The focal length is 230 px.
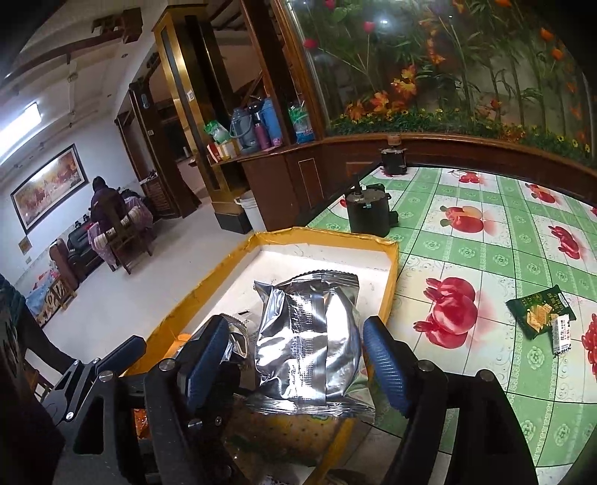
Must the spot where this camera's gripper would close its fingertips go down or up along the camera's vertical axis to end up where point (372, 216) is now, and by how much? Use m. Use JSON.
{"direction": "up", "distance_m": 0.090}

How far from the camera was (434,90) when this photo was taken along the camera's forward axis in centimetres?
75.3

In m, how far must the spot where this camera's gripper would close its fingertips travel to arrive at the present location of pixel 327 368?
0.034

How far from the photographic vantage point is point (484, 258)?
0.208 meters

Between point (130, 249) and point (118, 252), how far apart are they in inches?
8.24

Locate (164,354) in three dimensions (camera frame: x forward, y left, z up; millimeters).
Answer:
(197, 137, -102)

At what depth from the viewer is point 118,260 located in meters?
2.525

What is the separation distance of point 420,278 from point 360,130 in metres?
1.197

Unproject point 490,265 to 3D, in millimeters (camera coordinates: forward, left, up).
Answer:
(197, -230, -9)

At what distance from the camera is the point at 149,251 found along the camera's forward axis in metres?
2.563

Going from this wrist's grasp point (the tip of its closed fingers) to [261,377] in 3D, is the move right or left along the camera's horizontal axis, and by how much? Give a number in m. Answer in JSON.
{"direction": "left", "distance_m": 0.019}

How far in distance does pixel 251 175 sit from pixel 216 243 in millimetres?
920

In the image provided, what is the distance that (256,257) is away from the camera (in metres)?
0.311

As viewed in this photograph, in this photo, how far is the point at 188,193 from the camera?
3.424 metres

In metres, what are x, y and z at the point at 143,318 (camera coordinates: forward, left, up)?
(1.549, 1.253, -0.507)

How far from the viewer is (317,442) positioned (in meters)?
0.107

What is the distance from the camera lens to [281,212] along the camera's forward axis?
1.647 metres

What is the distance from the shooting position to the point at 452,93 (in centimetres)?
71.0

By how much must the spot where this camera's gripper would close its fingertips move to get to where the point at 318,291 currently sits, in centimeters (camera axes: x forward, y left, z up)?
(0.0, -1.2, 1.7)

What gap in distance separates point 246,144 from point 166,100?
3794 millimetres

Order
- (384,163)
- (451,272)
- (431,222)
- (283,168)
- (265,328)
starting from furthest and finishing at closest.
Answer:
1. (283,168)
2. (384,163)
3. (431,222)
4. (451,272)
5. (265,328)

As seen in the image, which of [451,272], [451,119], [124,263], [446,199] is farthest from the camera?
[124,263]

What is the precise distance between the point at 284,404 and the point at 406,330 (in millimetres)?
132

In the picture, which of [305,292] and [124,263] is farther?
[124,263]

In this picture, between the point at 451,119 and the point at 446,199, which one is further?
the point at 451,119

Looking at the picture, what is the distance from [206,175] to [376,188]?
7.112ft
